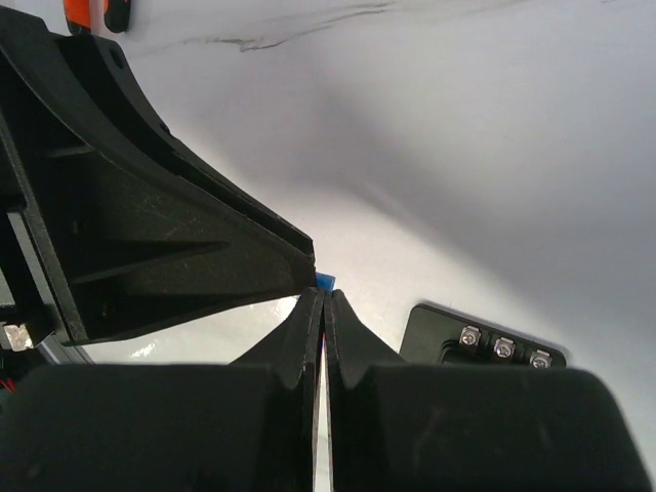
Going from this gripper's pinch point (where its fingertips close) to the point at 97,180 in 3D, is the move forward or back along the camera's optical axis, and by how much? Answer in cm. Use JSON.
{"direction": "back", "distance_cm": 2.3}

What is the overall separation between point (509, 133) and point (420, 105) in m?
0.045

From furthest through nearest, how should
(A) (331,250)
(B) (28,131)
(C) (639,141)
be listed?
(A) (331,250)
(C) (639,141)
(B) (28,131)

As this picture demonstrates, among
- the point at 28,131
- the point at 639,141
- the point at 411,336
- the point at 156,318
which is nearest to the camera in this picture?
the point at 28,131

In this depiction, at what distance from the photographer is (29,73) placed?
10.4 cm

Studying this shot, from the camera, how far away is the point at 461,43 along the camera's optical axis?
0.620ft

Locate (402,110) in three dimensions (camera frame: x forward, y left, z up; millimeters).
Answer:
(204, -36, 70)

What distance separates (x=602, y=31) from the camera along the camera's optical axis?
0.540ft

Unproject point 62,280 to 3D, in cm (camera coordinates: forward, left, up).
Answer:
(12.3, 8.3, -1.0)

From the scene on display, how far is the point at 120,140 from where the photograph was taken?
124 mm

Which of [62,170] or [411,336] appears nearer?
[62,170]

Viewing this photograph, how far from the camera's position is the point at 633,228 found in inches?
6.43

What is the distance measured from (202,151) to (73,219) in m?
0.148

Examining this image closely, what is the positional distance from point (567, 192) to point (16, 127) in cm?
19.9

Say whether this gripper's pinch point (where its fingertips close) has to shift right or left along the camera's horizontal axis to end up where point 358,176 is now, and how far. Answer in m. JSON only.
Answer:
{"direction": "right", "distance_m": 0.020}

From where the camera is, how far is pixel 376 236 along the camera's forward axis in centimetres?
21.3

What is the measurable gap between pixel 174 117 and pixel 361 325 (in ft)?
0.763

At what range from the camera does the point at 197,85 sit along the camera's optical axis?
263mm

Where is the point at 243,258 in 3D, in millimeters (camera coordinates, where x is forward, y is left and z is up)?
(141, 31, -4)

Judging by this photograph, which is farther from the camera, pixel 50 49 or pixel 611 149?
pixel 611 149

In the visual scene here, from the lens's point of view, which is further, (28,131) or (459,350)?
(459,350)

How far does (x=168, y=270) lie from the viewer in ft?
0.459

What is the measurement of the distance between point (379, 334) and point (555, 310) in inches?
3.34

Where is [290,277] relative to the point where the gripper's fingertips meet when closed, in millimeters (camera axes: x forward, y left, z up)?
(-3, 9, 8)

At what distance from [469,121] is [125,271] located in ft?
0.525

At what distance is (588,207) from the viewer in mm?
170

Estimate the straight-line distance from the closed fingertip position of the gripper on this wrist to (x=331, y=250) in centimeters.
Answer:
7.9
